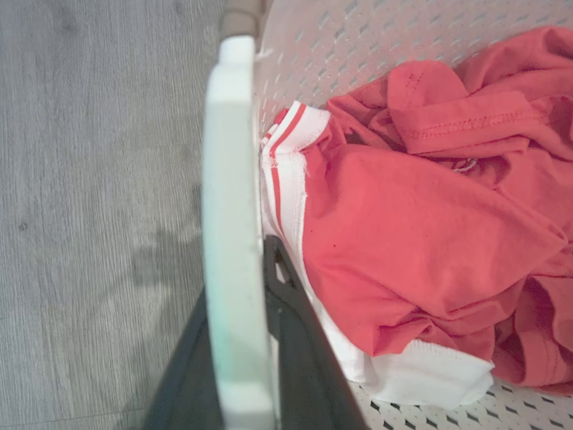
The distance from the camera to the spot at column 90, row 415 is 33.3 centimeters.
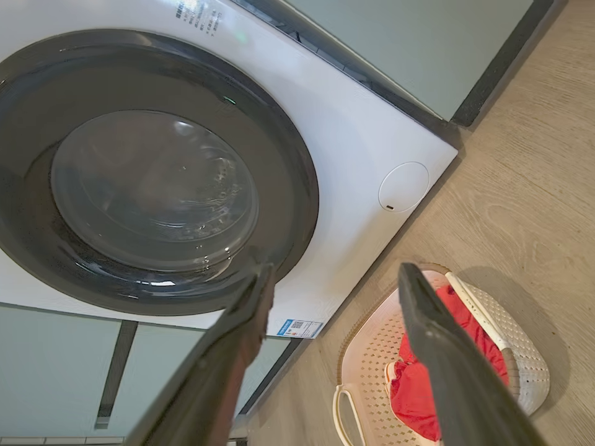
The distance from the camera to the spot at column 140, row 244 is 57.6 centimeters.
